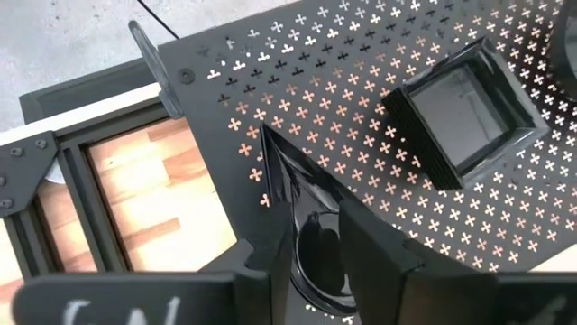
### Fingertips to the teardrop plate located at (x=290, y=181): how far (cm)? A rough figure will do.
5

